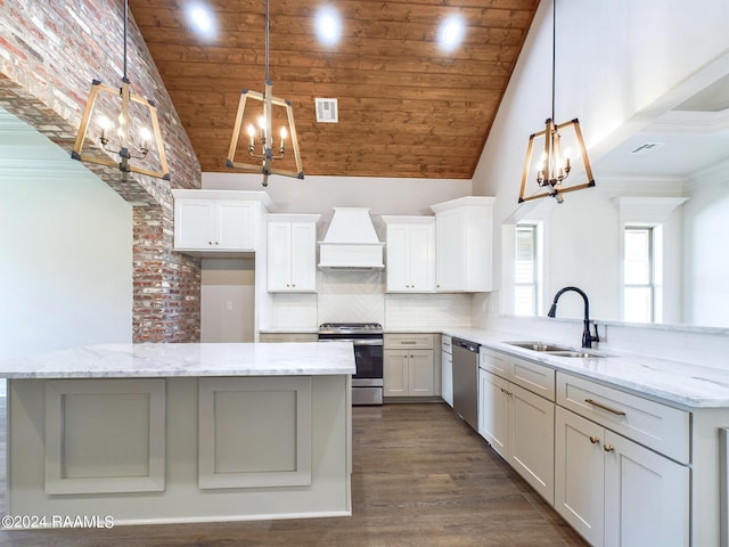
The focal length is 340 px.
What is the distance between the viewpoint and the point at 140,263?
3.53m

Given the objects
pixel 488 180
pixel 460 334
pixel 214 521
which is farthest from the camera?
pixel 488 180

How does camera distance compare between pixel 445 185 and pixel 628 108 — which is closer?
pixel 628 108

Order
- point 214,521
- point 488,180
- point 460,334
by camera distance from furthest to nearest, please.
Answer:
point 488,180, point 460,334, point 214,521

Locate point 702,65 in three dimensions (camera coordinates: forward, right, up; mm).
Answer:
(1668, 1678, 1033)

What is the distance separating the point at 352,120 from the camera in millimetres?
4031

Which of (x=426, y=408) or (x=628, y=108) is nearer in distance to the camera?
(x=628, y=108)

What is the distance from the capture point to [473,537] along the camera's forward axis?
6.10 feet

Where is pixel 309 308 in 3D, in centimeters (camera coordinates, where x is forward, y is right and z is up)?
(453, -74, -47)

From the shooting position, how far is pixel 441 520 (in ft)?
6.54

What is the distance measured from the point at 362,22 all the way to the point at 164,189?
269cm

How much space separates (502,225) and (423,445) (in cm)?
246

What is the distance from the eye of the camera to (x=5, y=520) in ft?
6.17

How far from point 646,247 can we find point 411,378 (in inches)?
108

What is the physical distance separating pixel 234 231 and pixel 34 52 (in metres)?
2.06

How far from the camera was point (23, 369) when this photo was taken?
1.70 metres

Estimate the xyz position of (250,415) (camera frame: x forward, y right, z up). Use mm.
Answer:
(1938, -661, -818)

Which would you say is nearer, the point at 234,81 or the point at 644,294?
the point at 644,294

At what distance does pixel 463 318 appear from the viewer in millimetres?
4633

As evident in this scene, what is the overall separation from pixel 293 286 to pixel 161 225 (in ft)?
5.17

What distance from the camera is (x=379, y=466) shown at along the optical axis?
2.59m

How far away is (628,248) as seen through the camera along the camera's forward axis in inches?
85.7

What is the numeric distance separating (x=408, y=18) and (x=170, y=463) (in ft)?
13.5
